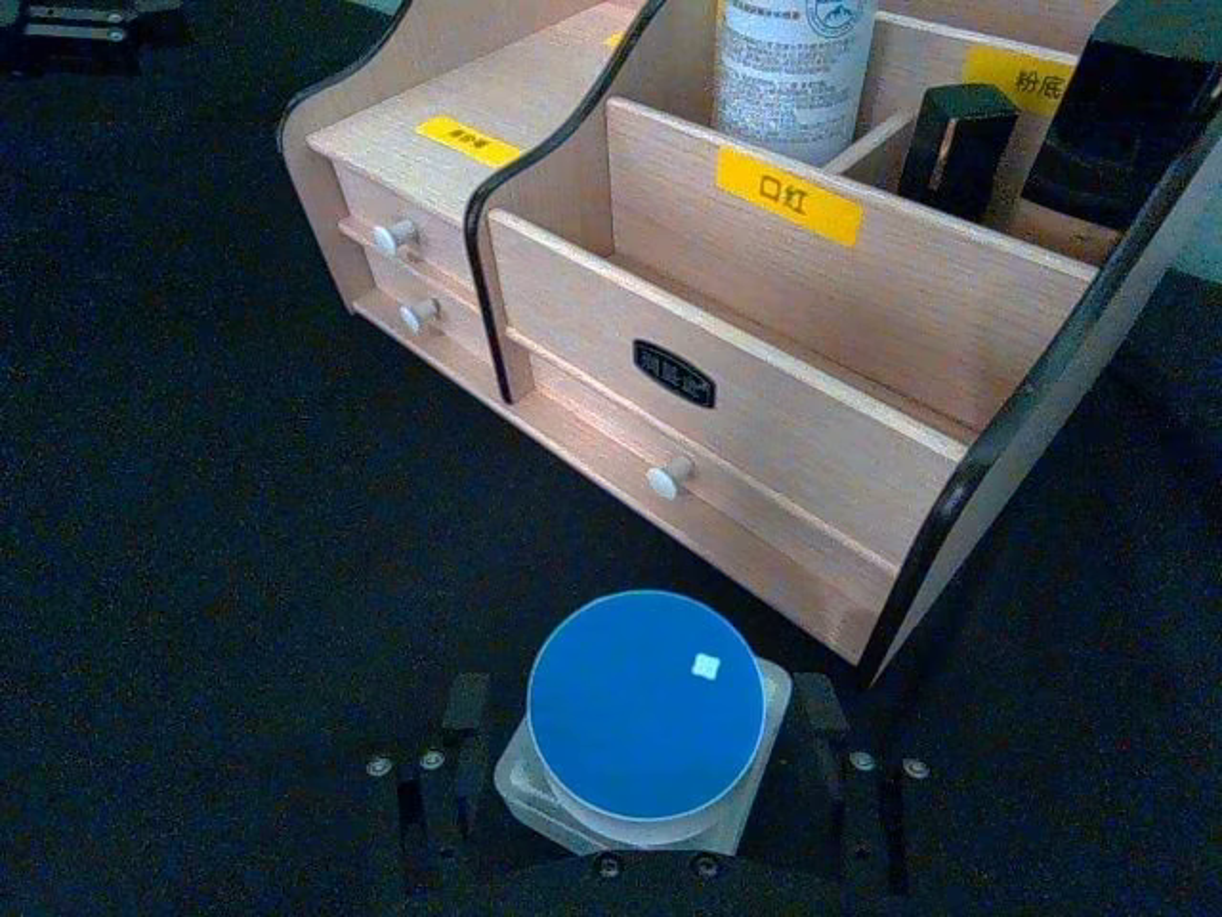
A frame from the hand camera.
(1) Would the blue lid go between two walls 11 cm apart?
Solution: Yes
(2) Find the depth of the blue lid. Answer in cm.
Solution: 16.3 cm
